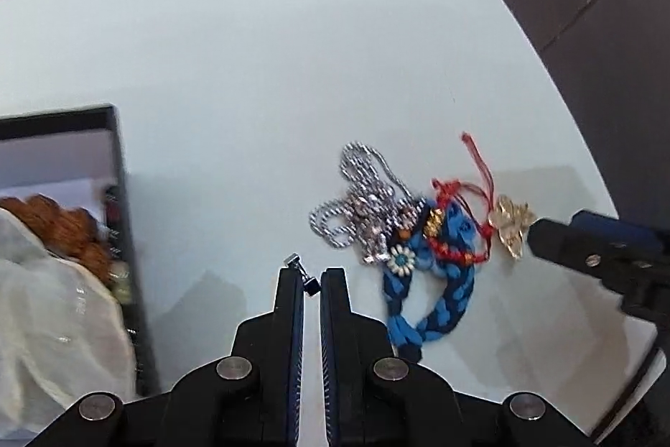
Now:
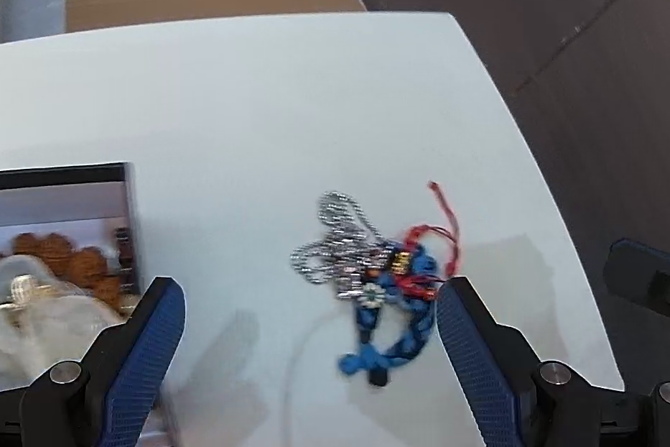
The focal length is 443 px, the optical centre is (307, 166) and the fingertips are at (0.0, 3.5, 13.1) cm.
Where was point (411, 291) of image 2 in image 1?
[445, 255]
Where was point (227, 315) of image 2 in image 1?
[237, 284]
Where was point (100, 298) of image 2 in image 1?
[86, 267]
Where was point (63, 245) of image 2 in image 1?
[45, 208]
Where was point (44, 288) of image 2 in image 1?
[22, 257]
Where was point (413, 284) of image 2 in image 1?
[448, 247]
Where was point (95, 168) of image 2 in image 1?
[77, 114]
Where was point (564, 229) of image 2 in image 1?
[605, 186]
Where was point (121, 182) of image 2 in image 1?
[106, 130]
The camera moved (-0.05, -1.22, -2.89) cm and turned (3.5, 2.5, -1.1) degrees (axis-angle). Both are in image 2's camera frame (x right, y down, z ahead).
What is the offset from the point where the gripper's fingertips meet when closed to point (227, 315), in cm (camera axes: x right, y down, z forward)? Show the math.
In image 1: (237, 284)
Lens distortion: too large to triangulate
Depth ~ 21.0 cm
Right of the camera ~ -4.0 cm
Down from the camera ~ 7.4 cm
Offset = (right, down, depth) - fingertips = (-4.0, 7.4, 21.0) - (0.0, 3.5, 13.1) = (-4.0, 3.9, 7.9) cm
Between the fingers? no
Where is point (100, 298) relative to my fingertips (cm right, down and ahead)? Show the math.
In image 1: (86, 267)
Lens distortion: noticeable, but triangulation still works here
Corrected for the turn = (86, 267) rotated by (-3.5, -2.5, 1.1) degrees = (55, 294)
Shift in x = 55 - 100 = -45 px
Pixels from centre = 55 - 307 = -252 px
Depth = (focal length * move right - pixels from centre * move ahead) / shift = (443 * (-0.05) - (-252) * (-2.89)) / (-45) = (-22.15 - 728.28) / (-45) = -750.43 / (-45) = 16.7 cm
Right of the camera ~ -8.8 cm
Down from the camera ~ 5.6 cm
Offset = (right, down, depth) - fingertips = (-8.8, 5.6, 16.7) - (0.0, 3.5, 13.1) = (-8.8, 2.1, 3.6) cm
Between the fingers? no
